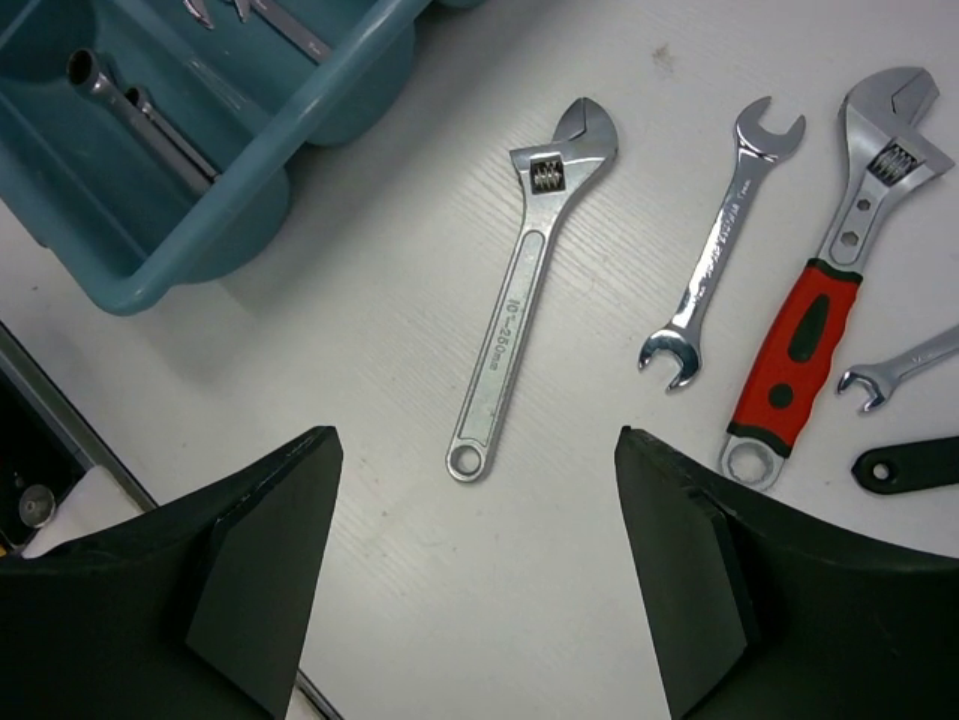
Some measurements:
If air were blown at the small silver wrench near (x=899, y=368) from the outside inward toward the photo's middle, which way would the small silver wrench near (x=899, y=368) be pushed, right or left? left
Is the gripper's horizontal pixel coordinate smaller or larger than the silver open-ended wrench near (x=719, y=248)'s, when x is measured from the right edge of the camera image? larger
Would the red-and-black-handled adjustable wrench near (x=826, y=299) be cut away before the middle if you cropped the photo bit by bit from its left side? no
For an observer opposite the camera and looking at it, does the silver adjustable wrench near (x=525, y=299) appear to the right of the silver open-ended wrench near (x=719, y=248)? yes
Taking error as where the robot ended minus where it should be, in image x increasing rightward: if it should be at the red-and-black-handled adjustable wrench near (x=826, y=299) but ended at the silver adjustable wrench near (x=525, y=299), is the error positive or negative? negative
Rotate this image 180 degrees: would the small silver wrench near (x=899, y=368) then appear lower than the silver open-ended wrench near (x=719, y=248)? no
